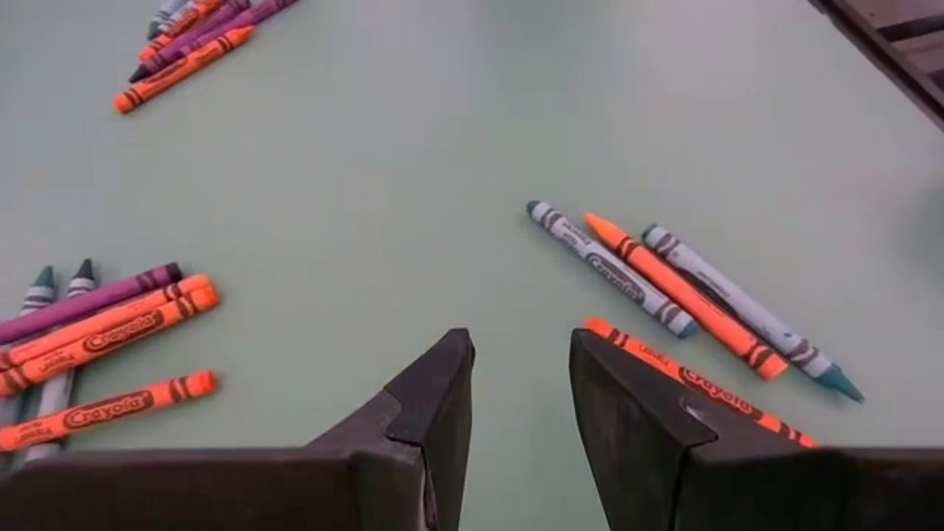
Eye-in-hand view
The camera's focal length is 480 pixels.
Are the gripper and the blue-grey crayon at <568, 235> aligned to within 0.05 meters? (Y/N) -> Y.
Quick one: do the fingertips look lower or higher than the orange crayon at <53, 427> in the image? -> Higher.
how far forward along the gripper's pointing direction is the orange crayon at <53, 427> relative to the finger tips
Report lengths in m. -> 0.043 meters.
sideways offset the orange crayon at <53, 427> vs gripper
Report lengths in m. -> Left 0.162 meters.
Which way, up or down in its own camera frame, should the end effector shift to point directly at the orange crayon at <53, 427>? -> Down.
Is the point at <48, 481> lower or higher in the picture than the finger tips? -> Lower.
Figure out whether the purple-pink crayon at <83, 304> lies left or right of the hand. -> Left.
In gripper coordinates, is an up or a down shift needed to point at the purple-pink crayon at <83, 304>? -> Down.
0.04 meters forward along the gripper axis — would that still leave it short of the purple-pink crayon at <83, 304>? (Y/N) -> Y.
